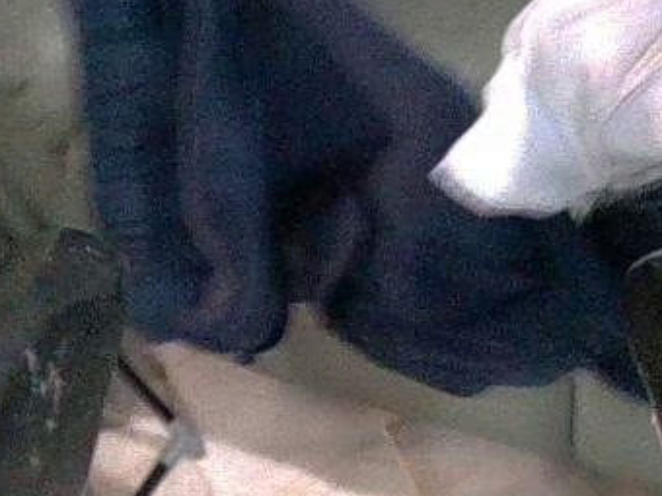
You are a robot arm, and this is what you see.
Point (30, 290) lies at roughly three inches from the camera.
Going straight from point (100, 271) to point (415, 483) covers thirty-three inches.
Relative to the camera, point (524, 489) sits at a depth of thirty-three inches.
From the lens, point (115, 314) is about three inches away.
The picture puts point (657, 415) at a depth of four inches.
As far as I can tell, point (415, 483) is thirty-four inches from the camera.
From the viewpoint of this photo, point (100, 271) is three inches away.
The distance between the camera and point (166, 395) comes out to forty inches.
